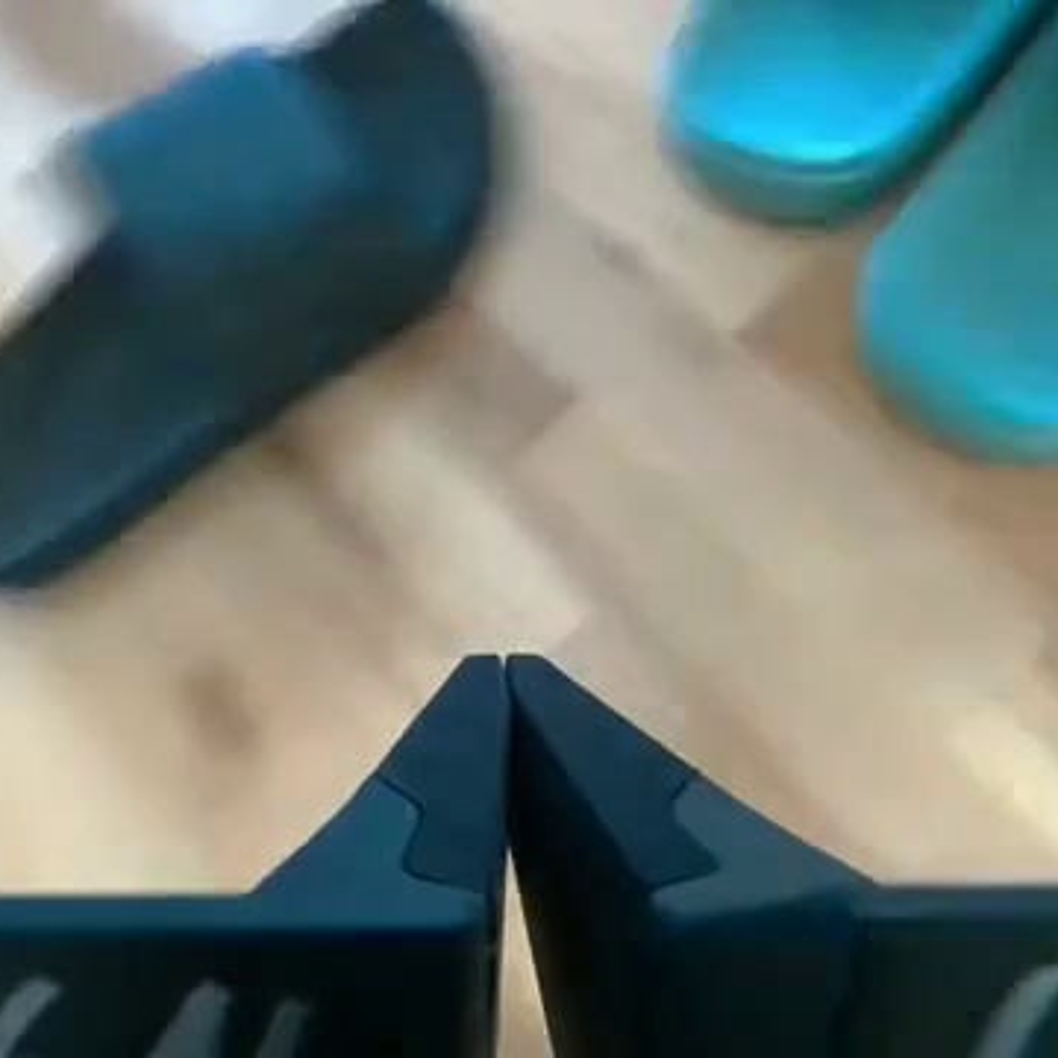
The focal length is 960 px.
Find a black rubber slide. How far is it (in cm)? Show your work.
Pixel: (295, 174)
Opposite edges: (83, 138), (278, 411)
Span in the image = sqrt((278 - 83)^2 + (411 - 138)^2) = 335 px
Physical span ≈ 9.9 cm
Depth = focal length * physical span / span in the image = 960 * 9.9 / 335 = 28.4 cm
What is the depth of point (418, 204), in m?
0.291
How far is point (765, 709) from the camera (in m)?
0.257
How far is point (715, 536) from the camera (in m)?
0.269
